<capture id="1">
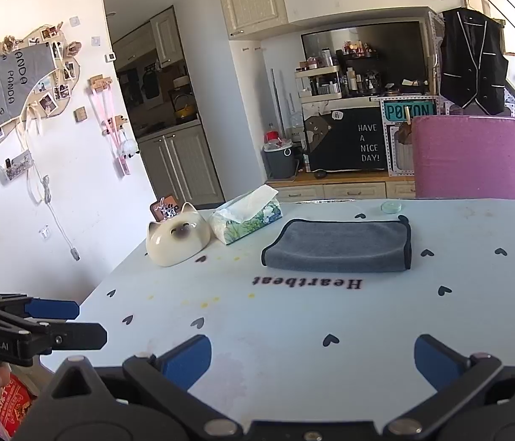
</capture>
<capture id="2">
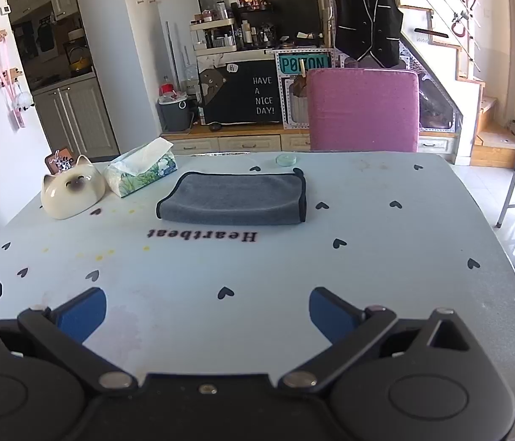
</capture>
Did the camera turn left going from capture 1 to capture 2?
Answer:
no
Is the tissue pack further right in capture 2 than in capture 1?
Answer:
no
